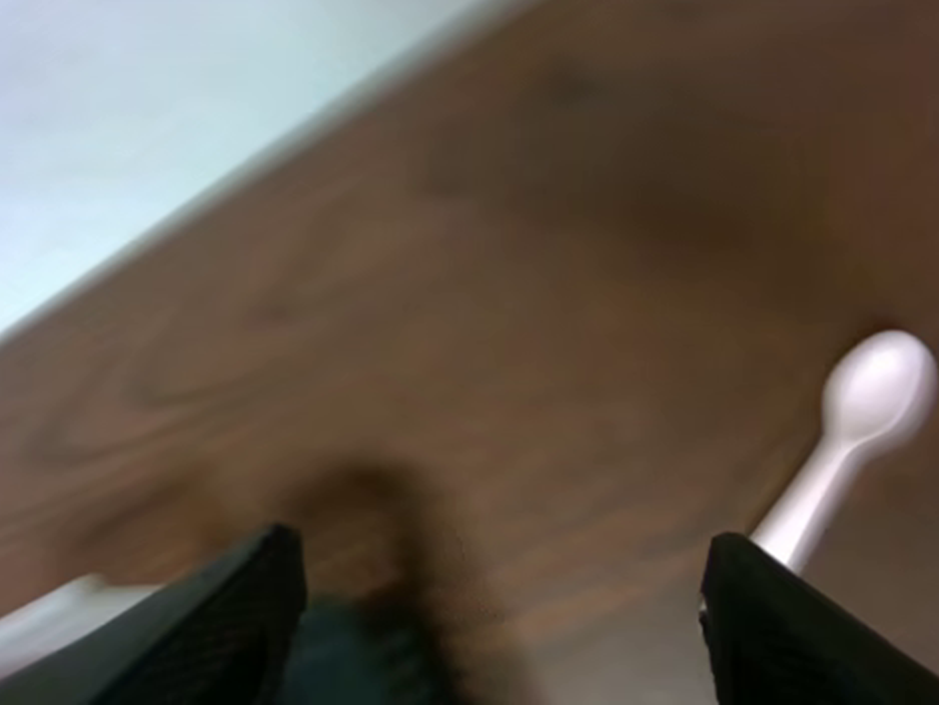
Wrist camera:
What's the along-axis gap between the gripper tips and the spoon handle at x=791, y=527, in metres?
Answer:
0.165 metres.
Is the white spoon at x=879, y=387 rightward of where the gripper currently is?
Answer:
yes
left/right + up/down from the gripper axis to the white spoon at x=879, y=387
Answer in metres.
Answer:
The gripper should go 0.175 metres to the right and 0.072 metres down.
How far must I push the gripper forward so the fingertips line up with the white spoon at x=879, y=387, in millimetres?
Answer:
About 192 millimetres along the axis.
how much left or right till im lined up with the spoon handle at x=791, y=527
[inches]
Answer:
Best guess: 5.3 inches to the right.
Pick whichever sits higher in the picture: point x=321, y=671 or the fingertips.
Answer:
The fingertips are higher in the picture.
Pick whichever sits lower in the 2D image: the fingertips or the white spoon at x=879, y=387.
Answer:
In the 2D image, the fingertips appear lower than the white spoon at x=879, y=387.
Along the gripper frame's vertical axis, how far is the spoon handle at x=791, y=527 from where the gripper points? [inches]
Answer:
The gripper should go 5.1 inches down.
